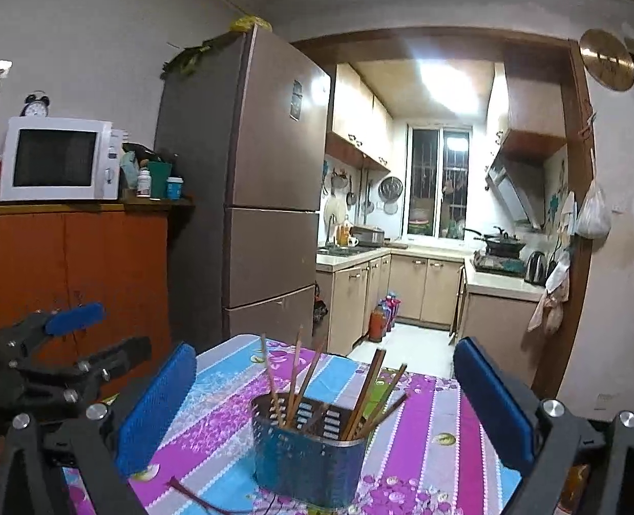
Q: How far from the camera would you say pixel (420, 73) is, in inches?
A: 85.9 inches
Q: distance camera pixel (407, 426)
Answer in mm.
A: 510 millimetres
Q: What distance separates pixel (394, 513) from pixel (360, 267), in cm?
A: 207.5 centimetres
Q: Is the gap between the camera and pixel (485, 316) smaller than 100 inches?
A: yes
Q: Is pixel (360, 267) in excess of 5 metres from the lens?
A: no
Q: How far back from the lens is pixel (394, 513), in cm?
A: 30.8 centimetres
